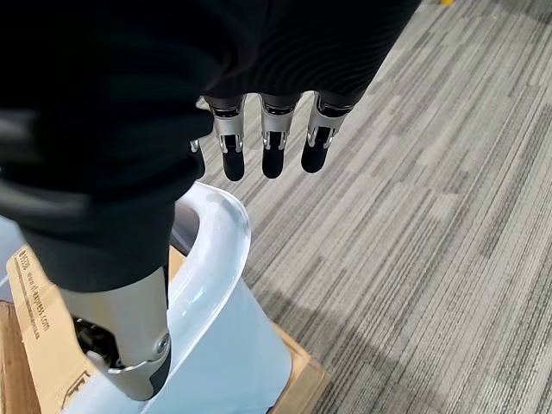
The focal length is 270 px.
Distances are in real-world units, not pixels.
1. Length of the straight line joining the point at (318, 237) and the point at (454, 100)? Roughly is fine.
~22 inches.
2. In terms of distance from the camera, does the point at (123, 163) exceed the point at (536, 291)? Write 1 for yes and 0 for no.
0
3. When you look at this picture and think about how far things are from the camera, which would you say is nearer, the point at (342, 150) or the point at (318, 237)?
The point at (318, 237).
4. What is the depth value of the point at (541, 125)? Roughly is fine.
~25 inches.
